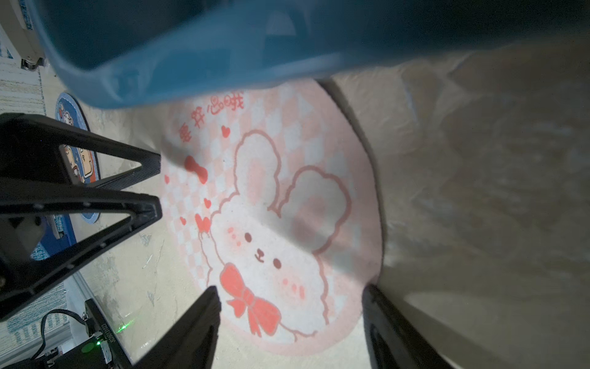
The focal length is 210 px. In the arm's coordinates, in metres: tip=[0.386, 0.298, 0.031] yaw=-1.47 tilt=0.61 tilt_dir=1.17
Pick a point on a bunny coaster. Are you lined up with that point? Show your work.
Bunny coaster: pixel (269, 196)
Where the gripper would land if lowered straight down: (311, 278)
Error right in the image ≈ -0.026 m
Error up in the image ≈ 0.039 m
Image right, in the arm's axes = (cos(yaw), sin(yaw)) = (cos(-1.47), sin(-1.47)) = (0.101, -0.995)
Image up, in the arm's axes = (-sin(yaw), cos(yaw)) = (0.995, 0.101)
Move = error right · image right + error up · image up = -0.026 · (0.101, -0.995) + 0.039 · (0.995, 0.101) = (0.036, 0.030) m
New position = tip + move = (0.386, 0.298) + (0.036, 0.030) = (0.422, 0.328) m
Distance to move = √(0.036² + 0.030²) = 0.047 m
Lined up (within 0.02 m)? 0.047 ≥ 0.02, so no
